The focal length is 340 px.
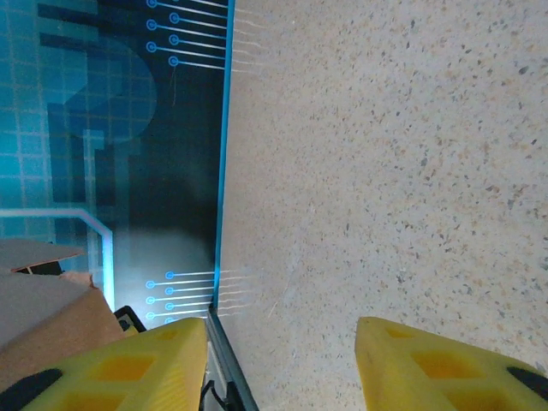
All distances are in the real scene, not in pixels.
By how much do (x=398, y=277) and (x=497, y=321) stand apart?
0.210 ft

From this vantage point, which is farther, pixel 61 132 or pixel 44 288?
pixel 61 132

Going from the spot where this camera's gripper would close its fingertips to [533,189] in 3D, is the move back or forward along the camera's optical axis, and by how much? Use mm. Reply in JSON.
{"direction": "forward", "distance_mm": 45}

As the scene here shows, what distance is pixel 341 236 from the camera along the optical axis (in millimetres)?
270

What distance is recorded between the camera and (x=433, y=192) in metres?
0.185

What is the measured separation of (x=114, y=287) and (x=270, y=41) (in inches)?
21.90

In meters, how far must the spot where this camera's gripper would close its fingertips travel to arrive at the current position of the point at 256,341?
0.398

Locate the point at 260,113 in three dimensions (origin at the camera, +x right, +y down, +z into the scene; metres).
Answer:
(-0.019, -0.126, 0.443)

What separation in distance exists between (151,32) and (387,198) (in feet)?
1.890

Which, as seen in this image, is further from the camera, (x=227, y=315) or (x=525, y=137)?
(x=227, y=315)

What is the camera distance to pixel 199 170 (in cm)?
69.1

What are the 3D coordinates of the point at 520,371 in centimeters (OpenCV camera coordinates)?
(4.5, 3.0, 6.1)

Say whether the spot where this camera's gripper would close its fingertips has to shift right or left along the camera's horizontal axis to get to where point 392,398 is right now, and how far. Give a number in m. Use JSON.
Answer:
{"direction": "right", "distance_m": 0.022}

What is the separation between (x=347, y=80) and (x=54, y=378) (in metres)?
0.259

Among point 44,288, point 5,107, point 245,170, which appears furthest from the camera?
point 5,107

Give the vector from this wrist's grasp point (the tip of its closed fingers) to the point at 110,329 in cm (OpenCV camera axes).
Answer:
(-4.9, 0.0, 0.3)

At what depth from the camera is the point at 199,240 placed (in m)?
0.724

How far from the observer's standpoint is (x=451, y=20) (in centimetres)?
17.4

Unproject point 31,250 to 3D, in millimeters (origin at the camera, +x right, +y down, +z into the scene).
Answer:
(-132, 22, 179)

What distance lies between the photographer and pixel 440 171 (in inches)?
7.14

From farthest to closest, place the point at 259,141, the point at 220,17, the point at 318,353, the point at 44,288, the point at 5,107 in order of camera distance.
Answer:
1. the point at 220,17
2. the point at 5,107
3. the point at 259,141
4. the point at 318,353
5. the point at 44,288

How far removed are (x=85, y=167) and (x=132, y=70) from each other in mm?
197

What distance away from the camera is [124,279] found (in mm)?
684

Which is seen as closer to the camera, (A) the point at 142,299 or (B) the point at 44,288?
(B) the point at 44,288

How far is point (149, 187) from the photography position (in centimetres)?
66.1

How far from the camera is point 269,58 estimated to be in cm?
41.6
